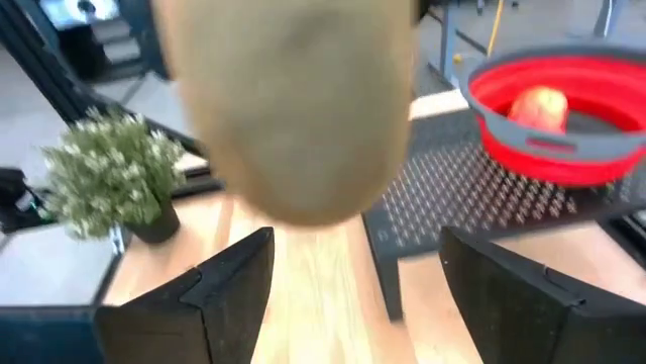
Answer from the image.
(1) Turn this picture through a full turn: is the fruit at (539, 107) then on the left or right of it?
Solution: right
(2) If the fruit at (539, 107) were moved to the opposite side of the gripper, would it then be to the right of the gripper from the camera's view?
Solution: no
